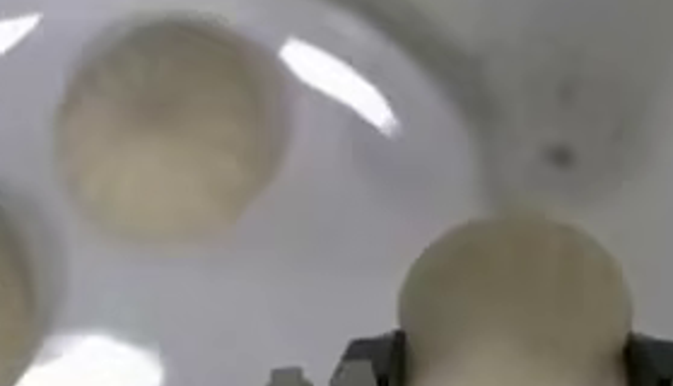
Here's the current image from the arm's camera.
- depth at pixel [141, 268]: 0.37 m
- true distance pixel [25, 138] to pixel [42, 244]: 0.05 m
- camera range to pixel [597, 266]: 0.22 m
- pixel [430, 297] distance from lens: 0.23 m
